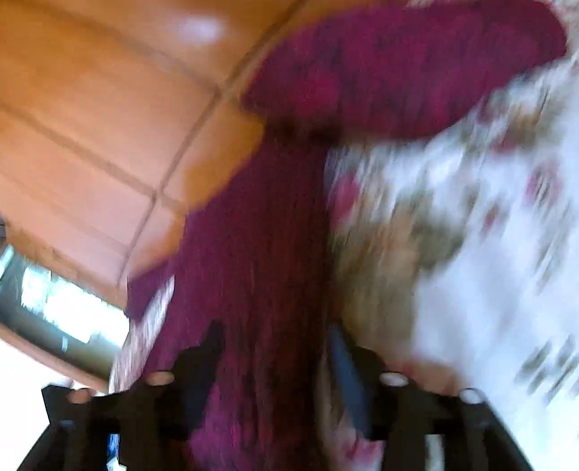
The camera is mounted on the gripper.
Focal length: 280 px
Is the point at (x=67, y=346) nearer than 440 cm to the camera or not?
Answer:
Yep
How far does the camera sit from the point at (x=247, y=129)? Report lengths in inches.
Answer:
Approx. 23.5 in
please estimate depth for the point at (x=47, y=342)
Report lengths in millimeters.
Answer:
Approx. 2031 mm
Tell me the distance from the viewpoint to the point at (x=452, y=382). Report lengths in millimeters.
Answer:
Approx. 83 mm
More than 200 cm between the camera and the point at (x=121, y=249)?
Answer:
Nope
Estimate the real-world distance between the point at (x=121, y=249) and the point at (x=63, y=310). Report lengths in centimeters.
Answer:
Approx. 238.8 cm
